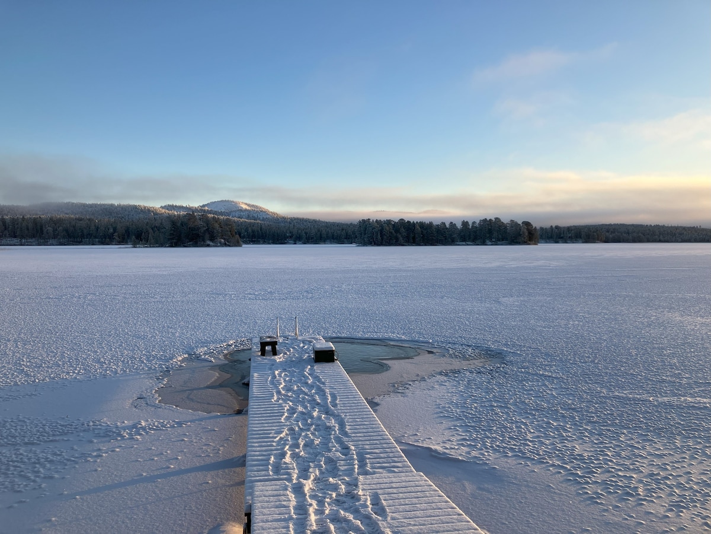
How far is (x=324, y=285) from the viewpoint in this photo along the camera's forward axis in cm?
1888

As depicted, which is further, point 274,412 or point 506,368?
point 506,368

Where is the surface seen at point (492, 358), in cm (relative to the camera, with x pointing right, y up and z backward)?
(230, -154, -811)

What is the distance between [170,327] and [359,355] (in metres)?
4.67

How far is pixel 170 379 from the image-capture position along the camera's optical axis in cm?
704

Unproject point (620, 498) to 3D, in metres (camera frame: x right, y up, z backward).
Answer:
(2.06, -1.80, -3.74)

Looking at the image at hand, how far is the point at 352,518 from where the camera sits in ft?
10.5

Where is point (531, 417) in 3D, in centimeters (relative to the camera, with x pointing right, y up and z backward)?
(199, -170, -543)

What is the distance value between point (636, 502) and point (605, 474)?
1.43 feet

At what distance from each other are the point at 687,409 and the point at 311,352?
17.0 feet

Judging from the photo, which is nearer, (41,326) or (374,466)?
(374,466)

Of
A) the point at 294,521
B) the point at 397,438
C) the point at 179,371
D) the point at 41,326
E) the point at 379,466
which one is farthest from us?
the point at 41,326

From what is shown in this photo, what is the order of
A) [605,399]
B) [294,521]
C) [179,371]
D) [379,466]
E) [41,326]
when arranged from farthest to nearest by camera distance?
[41,326] > [179,371] > [605,399] > [379,466] > [294,521]

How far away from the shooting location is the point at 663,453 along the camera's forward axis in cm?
447

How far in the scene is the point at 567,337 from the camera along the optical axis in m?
9.38

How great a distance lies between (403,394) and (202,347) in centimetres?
432

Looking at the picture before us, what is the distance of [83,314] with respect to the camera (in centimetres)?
1213

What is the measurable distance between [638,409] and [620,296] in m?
10.6

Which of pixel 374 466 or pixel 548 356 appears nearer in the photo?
pixel 374 466

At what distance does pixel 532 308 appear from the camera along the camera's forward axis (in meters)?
12.9

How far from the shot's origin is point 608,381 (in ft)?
21.6

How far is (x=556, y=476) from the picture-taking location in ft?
13.6

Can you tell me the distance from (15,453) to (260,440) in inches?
92.6
